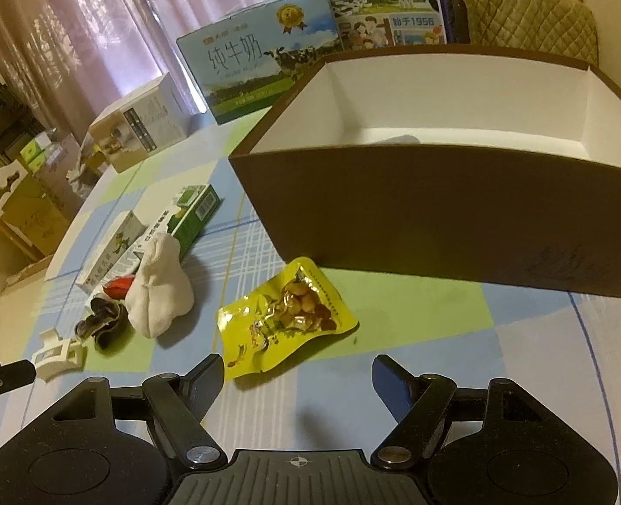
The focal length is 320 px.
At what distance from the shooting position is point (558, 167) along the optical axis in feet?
0.447

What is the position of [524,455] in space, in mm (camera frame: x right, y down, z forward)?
(45, 40, 47)

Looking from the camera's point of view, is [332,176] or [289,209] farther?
[289,209]

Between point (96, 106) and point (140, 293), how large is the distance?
5.659 ft

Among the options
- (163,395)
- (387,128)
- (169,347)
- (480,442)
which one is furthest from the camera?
(387,128)

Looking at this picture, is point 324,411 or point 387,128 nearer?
point 324,411

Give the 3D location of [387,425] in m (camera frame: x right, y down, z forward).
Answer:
(0.050, 0.109, 0.183)

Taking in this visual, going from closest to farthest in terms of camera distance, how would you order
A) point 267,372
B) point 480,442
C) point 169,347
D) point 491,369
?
point 480,442 < point 491,369 < point 267,372 < point 169,347

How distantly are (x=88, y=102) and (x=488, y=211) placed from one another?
1934 mm

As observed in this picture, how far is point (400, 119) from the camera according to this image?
15.69 inches

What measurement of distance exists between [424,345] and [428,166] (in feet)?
0.398

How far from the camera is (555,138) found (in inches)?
12.56

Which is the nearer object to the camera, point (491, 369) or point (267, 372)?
point (491, 369)

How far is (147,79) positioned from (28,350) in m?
1.486

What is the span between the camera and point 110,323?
288mm

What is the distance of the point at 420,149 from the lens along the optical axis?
0.168m

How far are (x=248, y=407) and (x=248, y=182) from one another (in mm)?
165

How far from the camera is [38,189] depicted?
0.912 meters

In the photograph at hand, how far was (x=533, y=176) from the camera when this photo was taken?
14.9 cm

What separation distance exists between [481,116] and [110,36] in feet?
5.486

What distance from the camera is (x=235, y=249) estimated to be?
0.342 meters

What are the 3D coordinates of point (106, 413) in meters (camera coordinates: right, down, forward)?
(-0.050, 0.038, 0.061)

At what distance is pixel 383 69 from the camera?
350 millimetres
